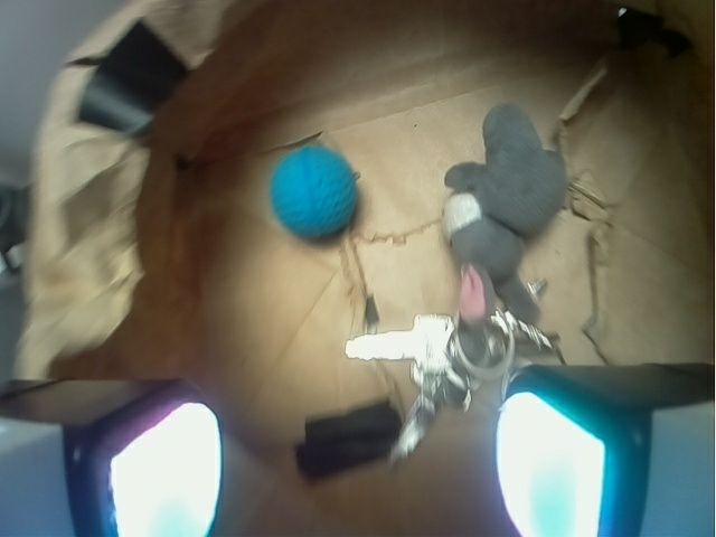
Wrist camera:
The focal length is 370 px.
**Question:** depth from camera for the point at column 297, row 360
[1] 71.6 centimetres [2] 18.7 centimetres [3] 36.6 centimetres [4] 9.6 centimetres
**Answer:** 2

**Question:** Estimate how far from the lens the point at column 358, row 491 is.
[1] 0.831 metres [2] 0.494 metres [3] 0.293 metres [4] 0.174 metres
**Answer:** 4

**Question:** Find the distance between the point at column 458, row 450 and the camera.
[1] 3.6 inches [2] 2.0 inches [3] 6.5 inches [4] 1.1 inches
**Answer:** 3

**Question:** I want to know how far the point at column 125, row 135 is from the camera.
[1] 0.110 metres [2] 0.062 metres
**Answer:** 1

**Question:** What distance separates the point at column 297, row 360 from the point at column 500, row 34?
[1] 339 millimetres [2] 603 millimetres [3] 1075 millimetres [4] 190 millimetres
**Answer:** 4

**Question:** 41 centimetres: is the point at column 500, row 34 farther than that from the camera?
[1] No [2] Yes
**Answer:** 1

